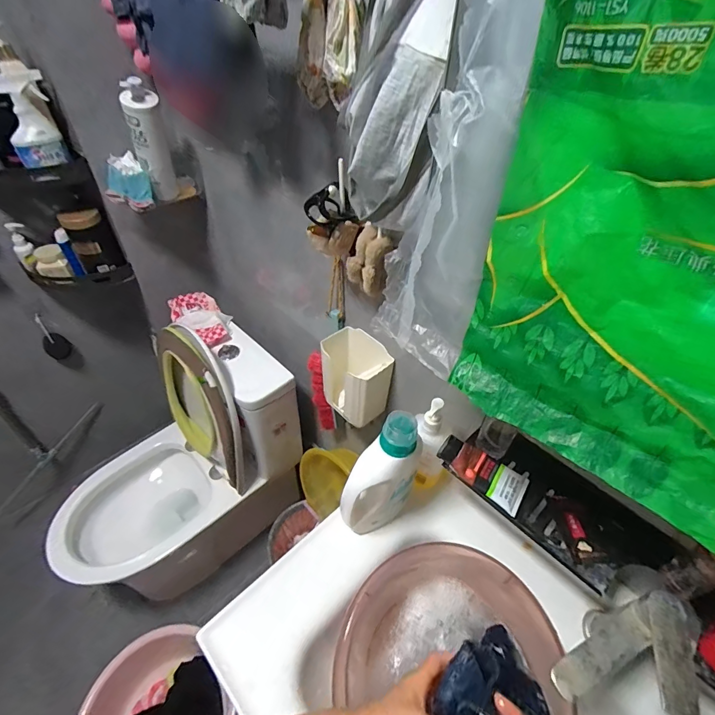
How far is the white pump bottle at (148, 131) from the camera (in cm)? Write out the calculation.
Endpoints: (131, 75), (168, 202)
Real size ≈ 29.5 cm
Size in pixels = √((168 - 131)² + (202 - 75)²) = 132 px
Focal length ≈ 390 px
Depth = focal length · real size / size in pixels = 390 · 29.5 / 132 = 87.2 cm
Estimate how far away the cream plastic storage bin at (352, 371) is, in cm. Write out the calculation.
Endpoints: (358, 328), (358, 428)
Real size ≈ 20.7 cm
Size in pixels = 428 - 328 = 100 px
Depth = focal length · real size / size in pixels = 390 · 20.7 / 100 = 80.7 cm
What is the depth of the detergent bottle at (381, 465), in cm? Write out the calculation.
Endpoints: (413, 416), (355, 533)
Real size ≈ 20.0 cm
Size in pixels = √((413 - 355)² + (533 - 416)²) = 131 px
Depth = focal length · real size / size in pixels = 390 · 20.0 / 131 = 59.5 cm
